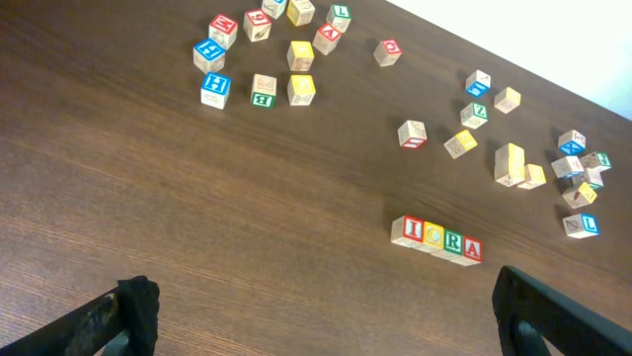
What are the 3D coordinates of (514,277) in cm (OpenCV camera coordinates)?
(5.3, 2.6, 8.5)

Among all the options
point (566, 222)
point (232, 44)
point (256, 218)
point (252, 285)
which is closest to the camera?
point (252, 285)

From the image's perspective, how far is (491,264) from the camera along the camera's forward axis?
1.518ft

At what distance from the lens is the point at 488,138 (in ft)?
1.864

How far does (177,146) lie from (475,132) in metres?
0.487

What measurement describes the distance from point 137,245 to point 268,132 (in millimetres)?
207

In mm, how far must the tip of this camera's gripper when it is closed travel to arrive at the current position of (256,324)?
280

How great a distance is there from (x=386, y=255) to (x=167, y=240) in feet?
0.867

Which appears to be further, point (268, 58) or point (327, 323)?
point (268, 58)

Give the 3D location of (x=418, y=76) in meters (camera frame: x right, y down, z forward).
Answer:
(0.184, -0.184, 0.577)

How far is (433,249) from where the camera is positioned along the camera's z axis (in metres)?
0.418

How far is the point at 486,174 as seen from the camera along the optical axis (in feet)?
1.746

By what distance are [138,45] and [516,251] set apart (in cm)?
62.0

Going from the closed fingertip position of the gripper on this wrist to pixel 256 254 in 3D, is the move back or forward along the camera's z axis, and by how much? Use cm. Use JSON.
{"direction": "forward", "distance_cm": 27.2}

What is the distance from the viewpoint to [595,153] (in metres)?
0.608

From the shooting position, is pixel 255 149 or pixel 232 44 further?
pixel 232 44

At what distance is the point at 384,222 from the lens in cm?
43.6

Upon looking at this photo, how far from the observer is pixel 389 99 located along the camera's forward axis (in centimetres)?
53.1

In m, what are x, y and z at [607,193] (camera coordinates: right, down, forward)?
(0.566, 0.028, 0.616)

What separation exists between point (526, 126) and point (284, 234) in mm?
533

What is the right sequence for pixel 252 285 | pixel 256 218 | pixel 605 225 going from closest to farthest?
pixel 252 285
pixel 256 218
pixel 605 225

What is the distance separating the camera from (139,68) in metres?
0.414

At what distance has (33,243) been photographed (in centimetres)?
30.6

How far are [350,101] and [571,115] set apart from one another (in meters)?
0.531

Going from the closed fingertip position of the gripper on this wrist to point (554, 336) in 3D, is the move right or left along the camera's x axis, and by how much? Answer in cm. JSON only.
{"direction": "right", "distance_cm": 5.3}

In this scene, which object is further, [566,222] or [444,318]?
[566,222]

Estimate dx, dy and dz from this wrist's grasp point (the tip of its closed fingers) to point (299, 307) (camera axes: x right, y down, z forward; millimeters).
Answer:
(-18, 110, 264)
